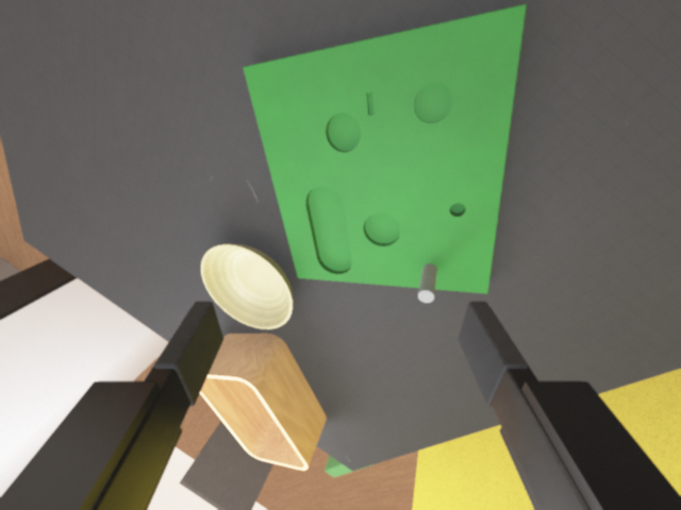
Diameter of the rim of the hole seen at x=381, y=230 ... 0.03 m
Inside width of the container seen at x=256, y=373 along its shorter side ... 0.11 m
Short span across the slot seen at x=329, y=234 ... 0.04 m
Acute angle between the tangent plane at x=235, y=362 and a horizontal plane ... 90°
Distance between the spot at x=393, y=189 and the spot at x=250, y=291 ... 0.24 m
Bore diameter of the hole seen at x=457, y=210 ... 0.01 m
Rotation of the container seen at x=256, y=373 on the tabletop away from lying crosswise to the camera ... 70°
